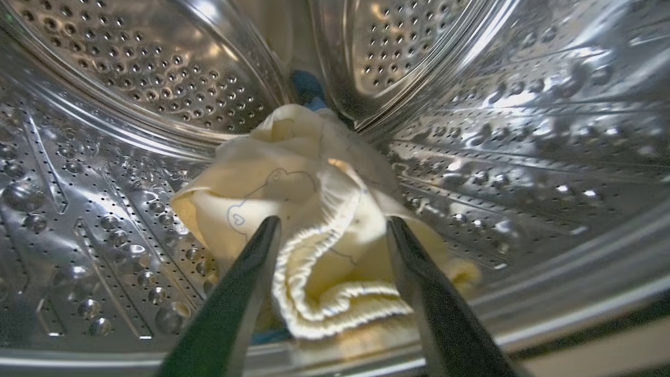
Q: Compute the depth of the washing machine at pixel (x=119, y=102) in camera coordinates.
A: 30 centimeters.
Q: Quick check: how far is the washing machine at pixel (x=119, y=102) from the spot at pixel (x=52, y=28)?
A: 9 centimeters.
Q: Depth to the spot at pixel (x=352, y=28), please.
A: 27 centimeters.
